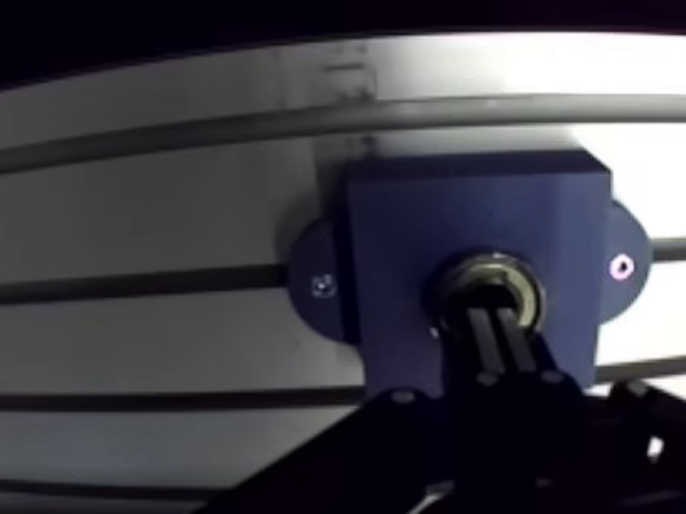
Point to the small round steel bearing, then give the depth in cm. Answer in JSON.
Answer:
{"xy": [491, 269], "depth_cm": 17.7}

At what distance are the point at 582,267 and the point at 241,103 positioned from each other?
11.3cm

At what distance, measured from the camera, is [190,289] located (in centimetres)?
21.8

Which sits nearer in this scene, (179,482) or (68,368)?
(68,368)

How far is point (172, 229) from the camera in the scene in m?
0.206

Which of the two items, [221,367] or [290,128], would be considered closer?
[290,128]

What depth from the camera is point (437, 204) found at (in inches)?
6.94

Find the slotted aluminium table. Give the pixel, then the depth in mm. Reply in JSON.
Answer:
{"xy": [84, 219], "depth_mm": 206}

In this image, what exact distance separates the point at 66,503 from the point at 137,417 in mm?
74

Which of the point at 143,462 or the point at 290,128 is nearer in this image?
the point at 290,128

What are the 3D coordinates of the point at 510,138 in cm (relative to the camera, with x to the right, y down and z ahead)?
(5.1, -3.6, 19.0)

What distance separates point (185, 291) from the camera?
0.713 ft

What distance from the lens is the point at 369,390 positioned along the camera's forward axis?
0.653ft

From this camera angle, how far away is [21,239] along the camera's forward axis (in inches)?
8.25

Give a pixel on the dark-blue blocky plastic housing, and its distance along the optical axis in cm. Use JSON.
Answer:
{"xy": [474, 210], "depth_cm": 17.6}

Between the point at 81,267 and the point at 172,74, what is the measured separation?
76mm

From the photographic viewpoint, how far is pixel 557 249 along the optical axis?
179 mm

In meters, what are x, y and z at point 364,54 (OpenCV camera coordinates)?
(0.006, -0.059, 0.182)

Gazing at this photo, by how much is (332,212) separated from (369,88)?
0.130 ft

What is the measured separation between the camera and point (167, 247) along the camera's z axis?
0.209 m
